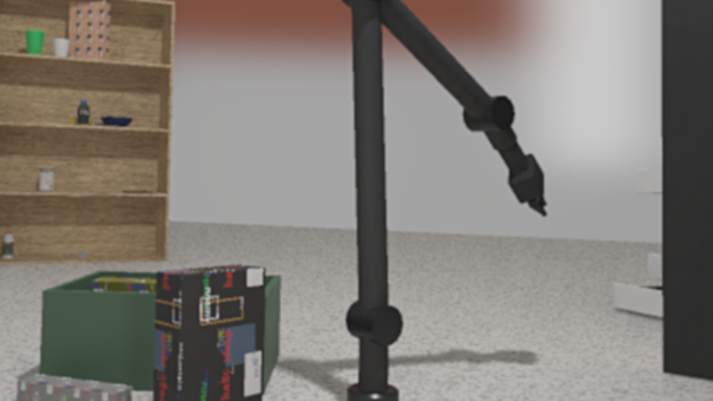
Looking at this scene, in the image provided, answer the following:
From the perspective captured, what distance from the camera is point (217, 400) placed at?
3.779 feet

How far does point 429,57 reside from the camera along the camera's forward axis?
1.28 m

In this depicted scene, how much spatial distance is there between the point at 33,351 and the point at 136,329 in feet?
1.32

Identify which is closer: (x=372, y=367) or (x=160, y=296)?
(x=160, y=296)

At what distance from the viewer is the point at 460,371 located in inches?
59.66

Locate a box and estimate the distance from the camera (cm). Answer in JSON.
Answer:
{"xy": [75, 394], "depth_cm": 116.8}

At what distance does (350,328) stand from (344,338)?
1.859 feet

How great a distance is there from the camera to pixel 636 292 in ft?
7.32

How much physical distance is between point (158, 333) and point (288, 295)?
51.62 inches

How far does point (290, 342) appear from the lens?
1.73 meters

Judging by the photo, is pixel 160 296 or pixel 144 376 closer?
pixel 160 296

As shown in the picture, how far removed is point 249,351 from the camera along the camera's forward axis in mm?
1199

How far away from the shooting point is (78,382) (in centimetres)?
120.2

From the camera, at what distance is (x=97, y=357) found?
128.8 centimetres

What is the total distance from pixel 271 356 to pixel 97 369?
1.053 feet

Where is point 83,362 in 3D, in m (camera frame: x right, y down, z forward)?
(-0.483, 0.287, 1.288)

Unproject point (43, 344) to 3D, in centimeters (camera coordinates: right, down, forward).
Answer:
(-55.6, 25.6, 128.7)
